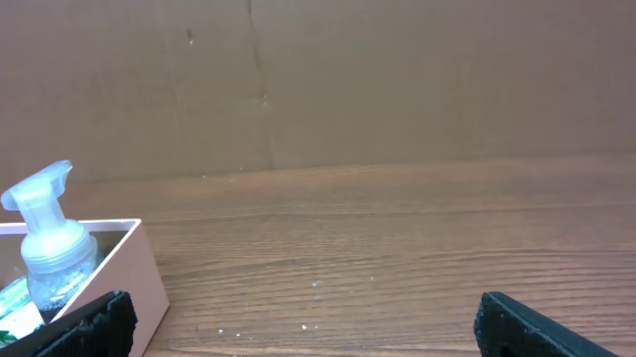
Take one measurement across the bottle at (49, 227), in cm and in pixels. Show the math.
Actual size ≈ 8.8 cm
Endpoints: (32, 175), (73, 296)
Size in pixels = √((73 − 32)² + (296 − 175)²) = 128 px
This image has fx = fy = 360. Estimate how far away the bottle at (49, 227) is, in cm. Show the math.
Depth = focal length × actual size / size in pixels = 360 × 8.8 / 128 = 24.8 cm
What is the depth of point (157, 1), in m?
0.53
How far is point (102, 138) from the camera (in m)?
0.63
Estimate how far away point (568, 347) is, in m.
0.06
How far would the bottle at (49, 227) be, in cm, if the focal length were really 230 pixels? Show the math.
Depth = focal length × actual size / size in pixels = 230 × 8.8 / 128 = 15.8 cm
